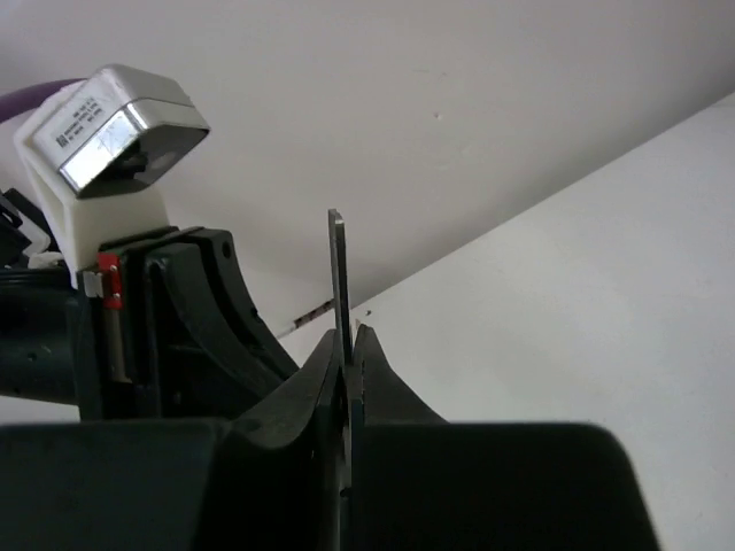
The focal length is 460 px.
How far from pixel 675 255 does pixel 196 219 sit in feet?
1.949

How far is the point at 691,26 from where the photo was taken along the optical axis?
1.799 ft

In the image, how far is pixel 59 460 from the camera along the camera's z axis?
0.105ft

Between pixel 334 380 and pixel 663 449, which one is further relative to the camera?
pixel 663 449

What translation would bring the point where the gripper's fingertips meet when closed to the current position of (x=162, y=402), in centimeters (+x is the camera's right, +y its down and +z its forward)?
(-7.4, 2.8, 2.2)

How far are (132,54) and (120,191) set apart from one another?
0.471 m

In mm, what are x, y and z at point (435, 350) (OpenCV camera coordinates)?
(79, 86, 543)

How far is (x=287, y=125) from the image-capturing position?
59.0cm

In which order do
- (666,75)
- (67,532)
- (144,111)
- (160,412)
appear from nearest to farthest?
(67,532)
(144,111)
(160,412)
(666,75)

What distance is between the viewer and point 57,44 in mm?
525

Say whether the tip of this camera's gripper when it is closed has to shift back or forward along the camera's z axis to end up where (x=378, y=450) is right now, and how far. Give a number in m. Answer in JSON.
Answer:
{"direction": "back", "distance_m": 0.117}

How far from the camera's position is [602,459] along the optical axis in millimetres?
32

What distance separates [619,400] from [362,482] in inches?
16.44

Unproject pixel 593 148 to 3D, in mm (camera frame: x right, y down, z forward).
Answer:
(309, -180, 623)

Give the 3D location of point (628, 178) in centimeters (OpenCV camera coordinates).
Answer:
(32.1, -12.4, 55.7)

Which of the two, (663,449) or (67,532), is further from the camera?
(663,449)

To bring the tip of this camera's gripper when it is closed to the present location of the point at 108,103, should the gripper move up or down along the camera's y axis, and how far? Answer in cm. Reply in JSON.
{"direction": "up", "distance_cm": 7.6}

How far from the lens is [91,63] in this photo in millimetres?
535

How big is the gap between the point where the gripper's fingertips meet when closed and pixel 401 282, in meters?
0.533

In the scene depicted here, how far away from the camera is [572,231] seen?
55.0cm

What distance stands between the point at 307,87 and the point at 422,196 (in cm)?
21.4

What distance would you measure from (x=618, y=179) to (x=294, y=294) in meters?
0.489

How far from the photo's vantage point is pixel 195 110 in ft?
0.574

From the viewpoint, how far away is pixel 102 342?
16.4 cm

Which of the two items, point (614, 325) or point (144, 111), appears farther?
point (614, 325)

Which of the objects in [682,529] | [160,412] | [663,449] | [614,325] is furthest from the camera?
[614,325]

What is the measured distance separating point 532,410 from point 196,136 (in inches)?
14.61
